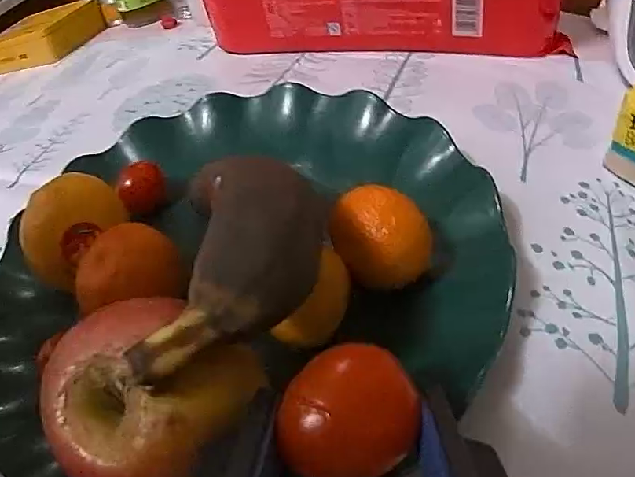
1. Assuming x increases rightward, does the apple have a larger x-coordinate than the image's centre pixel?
No.
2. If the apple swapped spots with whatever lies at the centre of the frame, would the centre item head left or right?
Left.
